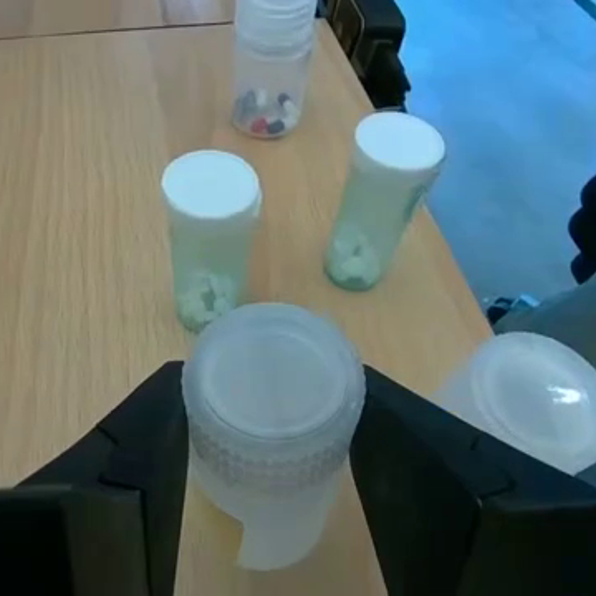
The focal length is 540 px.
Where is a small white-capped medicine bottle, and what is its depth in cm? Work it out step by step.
Position in the image: (211, 184)
Opposite edges: (171, 243), (252, 234)
Apparent size = √((252 − 171)² + (243 − 234)²) = 81 px
Real size ≈ 2.4 cm
Distance from the camera = focal length × real size / apparent size = 540 × 2.4 / 81 = 16.0 cm
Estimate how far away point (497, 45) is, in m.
1.80
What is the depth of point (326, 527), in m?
0.15
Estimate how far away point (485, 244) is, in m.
1.29
